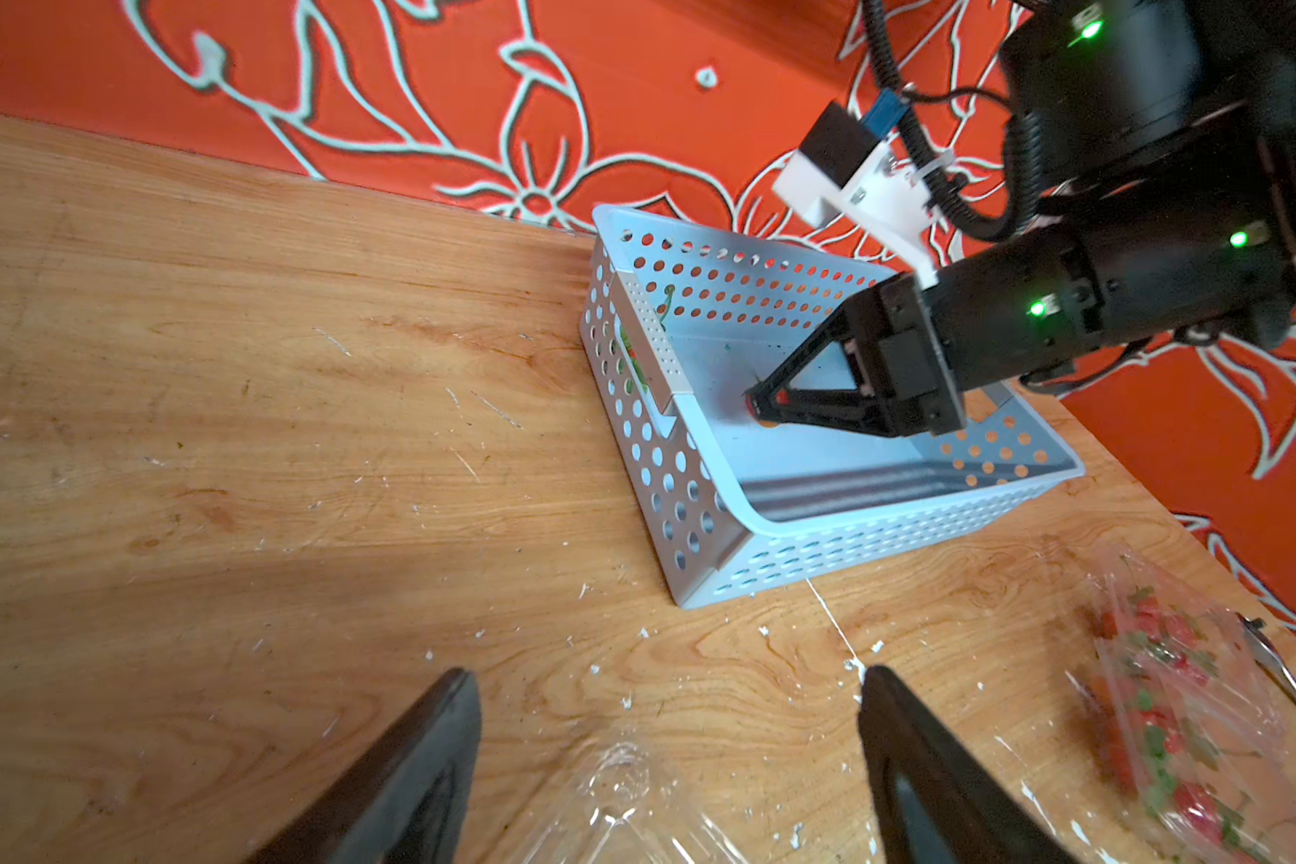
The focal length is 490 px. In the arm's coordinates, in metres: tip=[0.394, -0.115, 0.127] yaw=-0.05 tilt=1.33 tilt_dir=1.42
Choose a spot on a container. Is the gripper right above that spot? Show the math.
Container: at (731, 286)
Spot straight below the gripper: (548, 818)
Gap right in the image ~ 0.070 m
Gap up in the image ~ 0.285 m
Image right, in the arm's axes = (cos(yaw), sin(yaw)) = (cos(-0.05), sin(-0.05)) = (0.999, -0.050)
Image up, in the arm's axes = (-sin(yaw), cos(yaw)) = (0.050, 0.999)
Move = gap right * image right + gap up * image up = 0.070 * (0.999, -0.050) + 0.285 * (0.050, 0.999) = (0.084, 0.281) m
New position = tip + move = (0.394, -0.115) + (0.084, 0.281) = (0.478, 0.166) m
Distance to move = sqrt(0.084**2 + 0.281**2) = 0.293 m
Lined up (within 0.02 m)? 0.293 >= 0.02, so no
